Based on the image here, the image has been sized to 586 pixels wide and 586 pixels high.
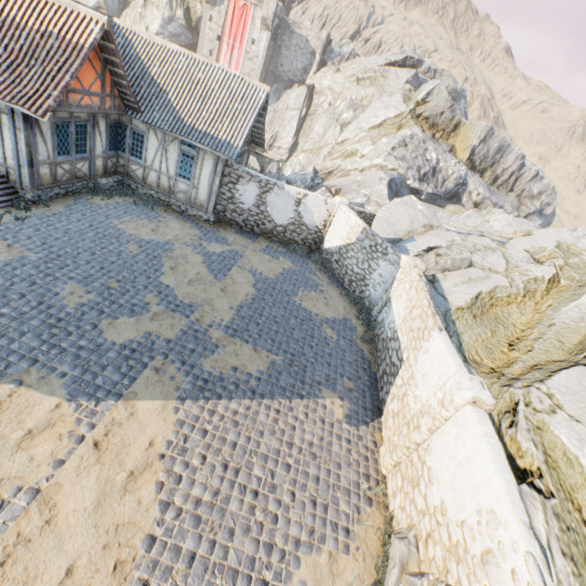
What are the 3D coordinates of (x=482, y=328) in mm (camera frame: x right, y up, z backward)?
(6888, -1283, -10816)

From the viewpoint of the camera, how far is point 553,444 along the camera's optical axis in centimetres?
639

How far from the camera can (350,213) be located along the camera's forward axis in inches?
579

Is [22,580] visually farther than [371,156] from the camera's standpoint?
No

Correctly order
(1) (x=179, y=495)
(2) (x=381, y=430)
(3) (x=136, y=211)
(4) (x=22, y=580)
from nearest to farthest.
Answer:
(4) (x=22, y=580), (1) (x=179, y=495), (2) (x=381, y=430), (3) (x=136, y=211)

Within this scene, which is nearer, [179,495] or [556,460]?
[179,495]

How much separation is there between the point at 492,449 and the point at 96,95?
16.0m

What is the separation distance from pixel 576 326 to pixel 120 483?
13.7 m

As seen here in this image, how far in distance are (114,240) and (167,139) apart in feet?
18.7

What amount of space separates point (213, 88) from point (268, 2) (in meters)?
33.9

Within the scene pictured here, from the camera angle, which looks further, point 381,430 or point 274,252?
point 274,252

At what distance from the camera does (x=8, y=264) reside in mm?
8296

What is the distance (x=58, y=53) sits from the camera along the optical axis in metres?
9.32

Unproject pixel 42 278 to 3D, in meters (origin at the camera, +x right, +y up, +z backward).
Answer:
(-7.10, 0.42, -8.33)

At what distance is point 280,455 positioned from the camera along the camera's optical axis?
674cm

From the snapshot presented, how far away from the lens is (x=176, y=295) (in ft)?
32.0

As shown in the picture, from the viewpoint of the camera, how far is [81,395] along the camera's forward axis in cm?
621

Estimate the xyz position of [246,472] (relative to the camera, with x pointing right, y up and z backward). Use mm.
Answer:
(-975, -3756, -6190)

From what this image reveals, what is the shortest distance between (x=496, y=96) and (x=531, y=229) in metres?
72.3

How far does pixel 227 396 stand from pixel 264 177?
10.8 metres

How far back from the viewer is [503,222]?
65.4 ft

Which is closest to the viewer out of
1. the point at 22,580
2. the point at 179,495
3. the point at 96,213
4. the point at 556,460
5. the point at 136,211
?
the point at 22,580

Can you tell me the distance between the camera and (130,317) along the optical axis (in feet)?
27.4
